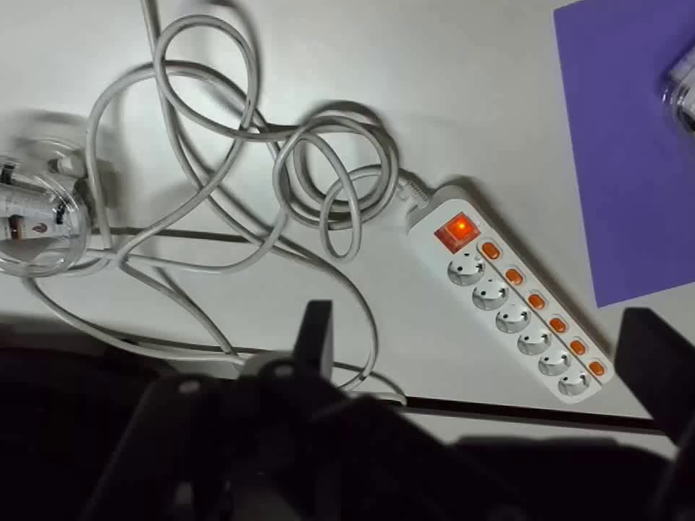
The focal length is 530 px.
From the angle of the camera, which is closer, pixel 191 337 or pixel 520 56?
pixel 520 56

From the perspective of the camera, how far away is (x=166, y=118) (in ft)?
1.621

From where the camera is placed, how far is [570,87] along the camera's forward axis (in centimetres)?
48.0

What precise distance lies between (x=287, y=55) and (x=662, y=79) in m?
0.342

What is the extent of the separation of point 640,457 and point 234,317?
1.830 feet

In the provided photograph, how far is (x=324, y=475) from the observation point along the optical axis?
0.098 meters

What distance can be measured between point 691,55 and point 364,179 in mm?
308

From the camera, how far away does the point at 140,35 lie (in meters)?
0.469

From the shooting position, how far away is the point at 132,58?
18.86 inches

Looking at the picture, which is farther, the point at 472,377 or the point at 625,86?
the point at 472,377

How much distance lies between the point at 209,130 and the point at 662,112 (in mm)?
429

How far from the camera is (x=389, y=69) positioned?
478 mm

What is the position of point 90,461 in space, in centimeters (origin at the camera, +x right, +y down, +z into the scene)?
(-25.9, 20.3, 55.2)

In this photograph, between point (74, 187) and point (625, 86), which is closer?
point (625, 86)

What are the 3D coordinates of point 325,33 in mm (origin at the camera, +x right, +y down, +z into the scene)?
(-19, -197, 465)

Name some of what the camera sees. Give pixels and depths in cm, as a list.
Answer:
- larger square orange switch (458,231): 51.8 cm

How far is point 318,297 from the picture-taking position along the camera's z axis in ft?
1.975

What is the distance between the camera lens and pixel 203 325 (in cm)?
61.9
